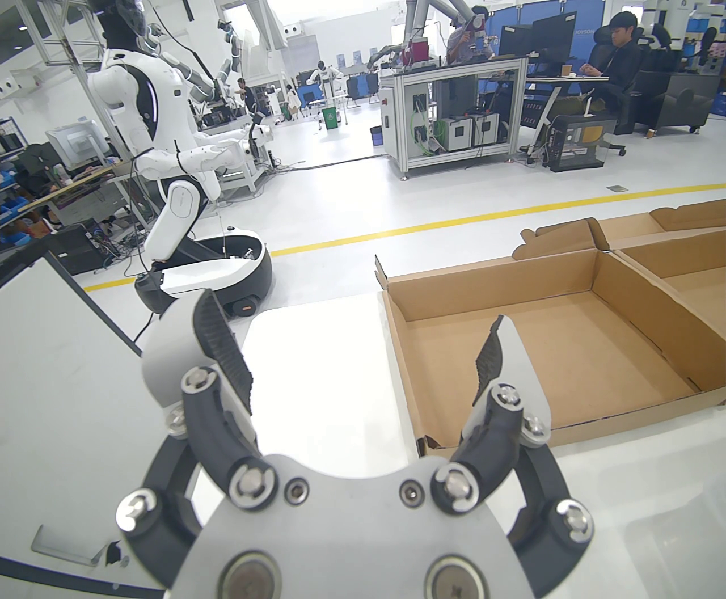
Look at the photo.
Q1. Which has the larger distance to the camera, the surface at (188, 119) or the surface at (602, 458)?
A1. the surface at (188, 119)

Q2. does the surface at (415, 366) exceed 50 centimetres in distance from the camera
(yes/no)
A2. no

Q3. Out of the surface at (512, 504) and the surface at (315, 154), which is closer in?
A3. the surface at (512, 504)

Q4. Distance from camera: which is greater, the surface at (419, 384) or the surface at (150, 239)?
A4. the surface at (150, 239)

